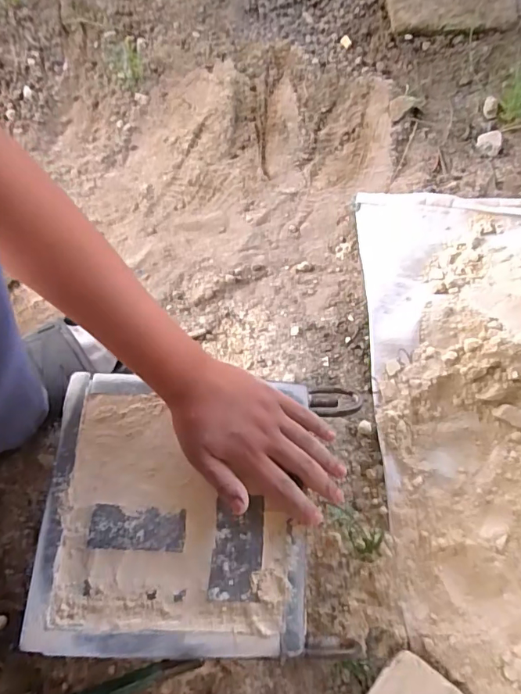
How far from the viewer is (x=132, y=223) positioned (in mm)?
695

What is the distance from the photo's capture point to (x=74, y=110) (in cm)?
75.6

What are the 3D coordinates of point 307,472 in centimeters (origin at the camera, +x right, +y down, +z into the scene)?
(4.4, 11.7, 44.8)

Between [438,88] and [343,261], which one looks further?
[438,88]

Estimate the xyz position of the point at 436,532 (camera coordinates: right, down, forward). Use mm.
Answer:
(206, 215, 552)

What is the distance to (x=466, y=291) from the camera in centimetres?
62.1

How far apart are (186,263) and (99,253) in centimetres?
30.0

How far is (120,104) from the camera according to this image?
29.66 inches

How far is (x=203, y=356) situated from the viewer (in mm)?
442

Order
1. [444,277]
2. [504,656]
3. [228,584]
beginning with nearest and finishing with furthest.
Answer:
[228,584], [504,656], [444,277]

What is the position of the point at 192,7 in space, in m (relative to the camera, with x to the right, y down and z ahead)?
(-0.111, -0.563, 0.773)

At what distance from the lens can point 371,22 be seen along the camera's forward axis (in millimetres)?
760

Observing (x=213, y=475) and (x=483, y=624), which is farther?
(x=483, y=624)

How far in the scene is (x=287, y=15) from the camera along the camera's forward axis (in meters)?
0.81

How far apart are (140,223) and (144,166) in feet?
0.33

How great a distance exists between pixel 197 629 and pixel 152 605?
45 millimetres

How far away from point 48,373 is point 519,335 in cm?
56.6

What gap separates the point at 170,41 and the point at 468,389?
705 mm

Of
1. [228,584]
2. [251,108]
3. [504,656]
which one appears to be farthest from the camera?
[251,108]

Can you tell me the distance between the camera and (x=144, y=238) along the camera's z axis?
27.05 inches

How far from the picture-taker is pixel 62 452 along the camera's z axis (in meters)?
0.46

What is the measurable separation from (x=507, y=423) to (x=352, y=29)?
0.67 metres

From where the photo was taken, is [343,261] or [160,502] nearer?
[160,502]
